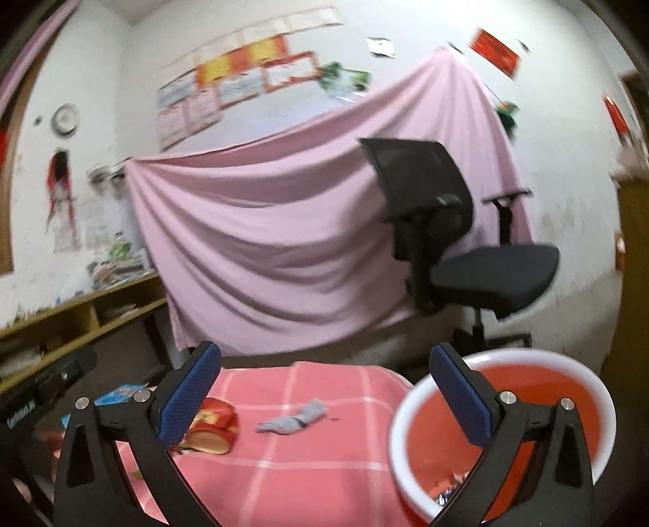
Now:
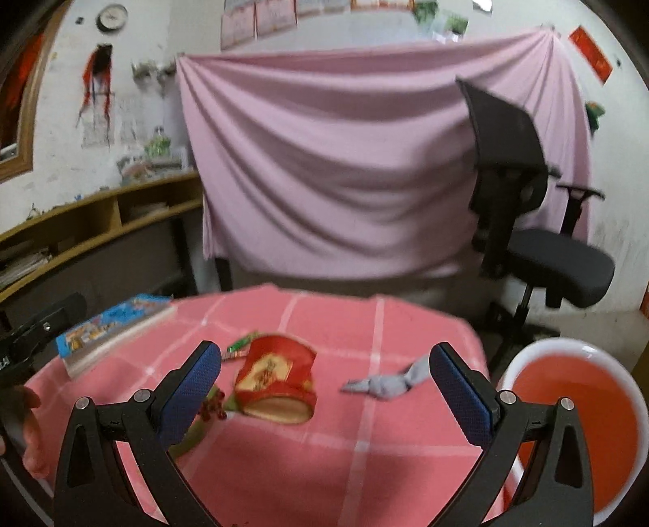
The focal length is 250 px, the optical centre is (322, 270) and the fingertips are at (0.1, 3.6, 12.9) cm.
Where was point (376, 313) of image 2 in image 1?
[289, 376]
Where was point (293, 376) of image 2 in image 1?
[219, 422]
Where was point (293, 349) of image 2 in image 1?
[219, 405]
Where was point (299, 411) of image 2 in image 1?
[224, 445]
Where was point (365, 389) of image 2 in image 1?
[267, 428]
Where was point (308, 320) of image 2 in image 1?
[239, 387]
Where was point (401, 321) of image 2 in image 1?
[308, 378]
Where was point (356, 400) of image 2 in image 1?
[265, 435]
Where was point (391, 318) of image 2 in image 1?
[300, 377]
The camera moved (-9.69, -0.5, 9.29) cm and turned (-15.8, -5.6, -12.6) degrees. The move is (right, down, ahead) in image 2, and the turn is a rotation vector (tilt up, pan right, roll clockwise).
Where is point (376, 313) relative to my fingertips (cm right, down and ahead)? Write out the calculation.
In image 1: (289, 376)
Lens distortion: too large to triangulate
Depth by eye ≈ 28.4 cm
Right of the camera ≈ 6.3 cm
Down from the camera ≈ 5.1 cm
Offset = (right, down, depth) - fingertips = (6.3, 5.1, 28.4) - (0.1, 3.6, 12.9) = (6.2, 1.5, 15.5) cm
Is that point where the fingertips would close? no
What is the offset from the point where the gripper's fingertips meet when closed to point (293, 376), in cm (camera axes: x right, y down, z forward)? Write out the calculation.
In image 1: (219, 422)
Lens distortion: too large to triangulate
Depth by eye ≈ 17.0 cm
Right of the camera ≈ -2.1 cm
Down from the camera ≈ 7.7 cm
Offset = (right, down, depth) - fingertips = (-2.1, 7.7, 17.0) - (0.1, 3.6, 12.9) = (-2.2, 4.1, 4.1) cm
Is that point where the fingertips would close? no
